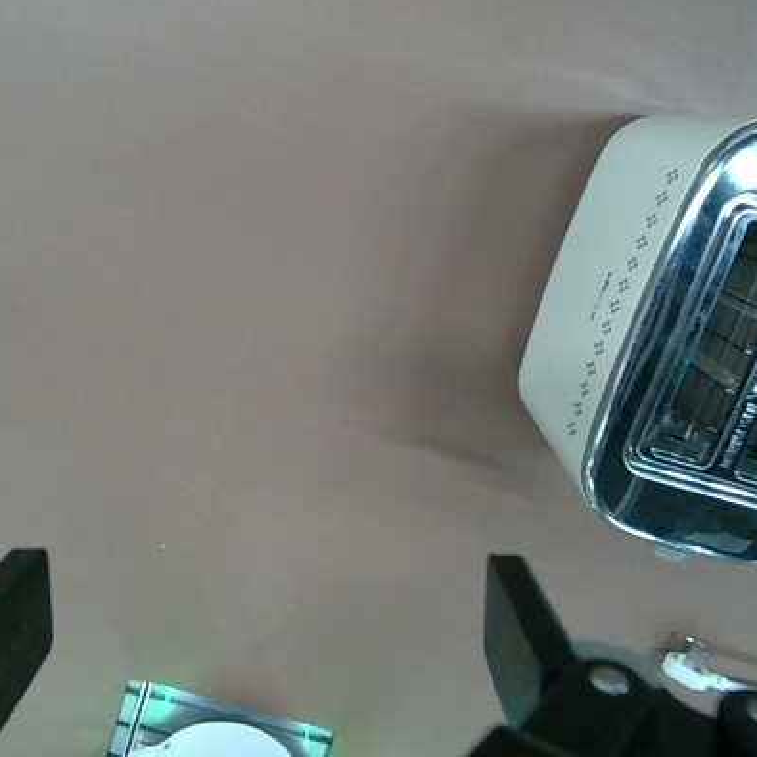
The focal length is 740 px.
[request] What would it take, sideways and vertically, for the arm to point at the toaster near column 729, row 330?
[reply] Right by 9.8 inches and up by 0.4 inches
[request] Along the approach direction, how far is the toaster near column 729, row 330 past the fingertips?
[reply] 10.4 inches
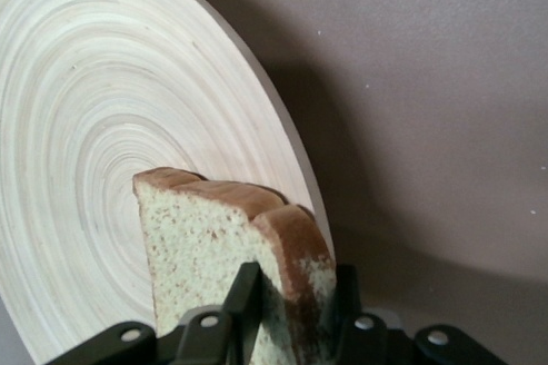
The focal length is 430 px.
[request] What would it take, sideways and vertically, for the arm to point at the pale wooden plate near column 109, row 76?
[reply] Left by 4.4 inches and up by 3.2 inches
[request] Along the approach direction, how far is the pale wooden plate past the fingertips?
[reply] 3.5 inches
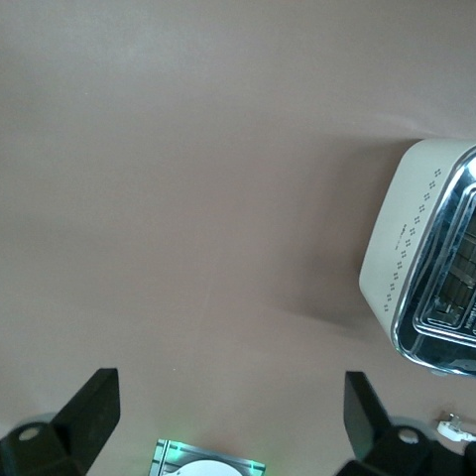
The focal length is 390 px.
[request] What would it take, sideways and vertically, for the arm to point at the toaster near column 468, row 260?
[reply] Right by 9.4 inches and up by 0.3 inches
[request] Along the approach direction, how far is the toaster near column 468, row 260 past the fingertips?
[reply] 9.8 inches
